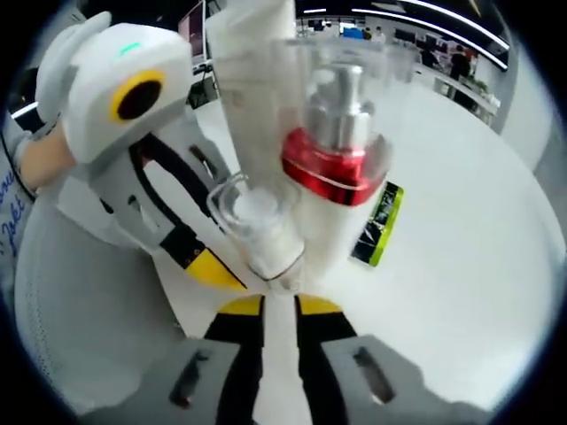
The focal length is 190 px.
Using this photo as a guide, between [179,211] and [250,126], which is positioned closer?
[250,126]

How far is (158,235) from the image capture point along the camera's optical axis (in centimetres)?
9.1

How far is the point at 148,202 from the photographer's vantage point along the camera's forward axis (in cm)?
8.9

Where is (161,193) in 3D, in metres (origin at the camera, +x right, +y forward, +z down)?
(-0.191, 0.252, -0.029)

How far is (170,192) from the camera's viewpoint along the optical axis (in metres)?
0.249

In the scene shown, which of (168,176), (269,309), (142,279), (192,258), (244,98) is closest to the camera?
(244,98)

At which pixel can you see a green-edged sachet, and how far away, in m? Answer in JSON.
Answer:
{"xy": [379, 221], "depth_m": 0.180}

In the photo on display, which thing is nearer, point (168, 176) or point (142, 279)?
point (142, 279)

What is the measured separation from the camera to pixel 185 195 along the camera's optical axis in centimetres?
24.1

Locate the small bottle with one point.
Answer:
(257, 230)

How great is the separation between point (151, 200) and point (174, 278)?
0.117m

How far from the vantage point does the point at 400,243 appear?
0.164 m

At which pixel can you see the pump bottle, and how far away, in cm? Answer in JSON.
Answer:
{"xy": [341, 150], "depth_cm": 5.3}

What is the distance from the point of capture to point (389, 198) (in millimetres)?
195

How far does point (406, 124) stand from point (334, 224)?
385 mm

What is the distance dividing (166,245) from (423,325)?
0.715ft

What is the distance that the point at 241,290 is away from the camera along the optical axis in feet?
0.517

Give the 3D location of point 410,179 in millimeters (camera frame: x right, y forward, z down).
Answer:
(179, 212, -45)

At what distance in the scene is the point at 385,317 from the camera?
0.126 metres

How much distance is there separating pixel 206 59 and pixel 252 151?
582 mm
